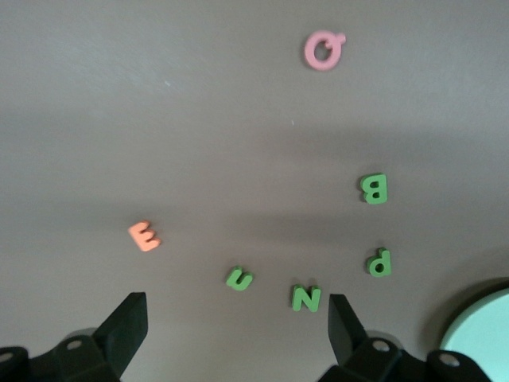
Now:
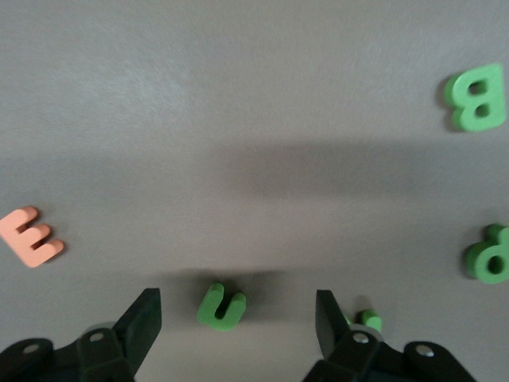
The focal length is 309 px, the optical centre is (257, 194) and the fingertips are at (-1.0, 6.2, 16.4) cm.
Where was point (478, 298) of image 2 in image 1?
[371, 283]
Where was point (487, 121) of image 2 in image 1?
[378, 200]
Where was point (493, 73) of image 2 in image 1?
[381, 179]
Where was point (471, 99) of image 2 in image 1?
[370, 189]
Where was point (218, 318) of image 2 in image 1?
[238, 284]
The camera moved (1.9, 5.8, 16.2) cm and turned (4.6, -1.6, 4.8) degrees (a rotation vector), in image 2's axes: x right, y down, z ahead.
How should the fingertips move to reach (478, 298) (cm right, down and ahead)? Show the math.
Match in image 1: (371, 283)
Lens distortion: small
Corrected for the turn = (371, 283) rotated by (-4.6, 1.6, -4.8) degrees = (392, 301)
Disparity in x = 392 − 478 = -86 px
Pixels from centre = 392 − 257 = 135 px
Depth = (focal length × move right − pixels from centre × move ahead) / disparity = (309 × 1.9 − 135 × 16.2) / (-86) = (587.1 − 2187) / (-86) = -1599.9 / (-86) = 18.6 cm
Right of the camera ≈ 13.5 cm
Down from the camera ≈ 6.3 cm
From the fingertips = (right, down, depth) − fingertips = (13.5, 6.3, 18.6) − (-1.0, 6.2, 16.4) = (14.5, 0.1, 2.2) cm
Between the fingers? no
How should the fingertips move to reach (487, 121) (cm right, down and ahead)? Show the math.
Match in image 1: (378, 200)
Lens distortion: small
Corrected for the turn = (378, 200) rotated by (-4.6, 1.6, -4.8) degrees = (390, 214)
Disparity in x = 390 − 487 = -97 px
Pixels from centre = 390 − 257 = 133 px
Depth = (focal length × move right − pixels from centre × move ahead) / disparity = (309 × 1.9 − 133 × 16.2) / (-97) = (587.1 − 2154.6) / (-97) = -1567.5 / (-97) = 16.2 cm
Right of the camera = (x − centre x) × depth / focal length = (487 − 257) × 16.2 / 309 = 12.1 cm
Down from the camera = (y − centre y) × depth / focal length = (121 − 194) × 16.2 / 309 = -3.8 cm
From the fingertips = (right, down, depth) − fingertips = (12.1, -3.8, 16.2) − (-1.0, 6.2, 16.4) = (13.1, -10.0, -0.2) cm
Between the fingers? no
